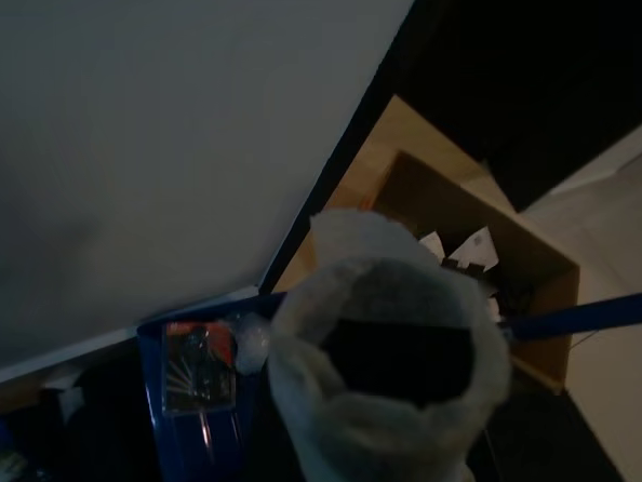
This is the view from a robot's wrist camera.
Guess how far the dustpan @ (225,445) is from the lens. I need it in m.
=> 0.637
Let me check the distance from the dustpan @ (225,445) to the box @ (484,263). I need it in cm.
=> 59.0
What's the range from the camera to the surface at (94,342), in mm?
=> 607
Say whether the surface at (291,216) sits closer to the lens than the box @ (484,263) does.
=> Yes
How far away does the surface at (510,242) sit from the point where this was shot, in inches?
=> 34.9
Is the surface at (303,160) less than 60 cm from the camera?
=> Yes
